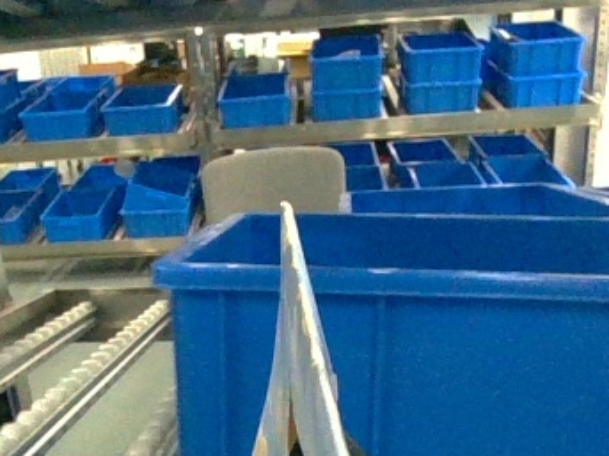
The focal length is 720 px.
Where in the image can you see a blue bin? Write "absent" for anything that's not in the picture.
x=508, y=355
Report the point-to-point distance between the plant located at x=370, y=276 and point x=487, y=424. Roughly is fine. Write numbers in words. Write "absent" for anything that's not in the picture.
absent
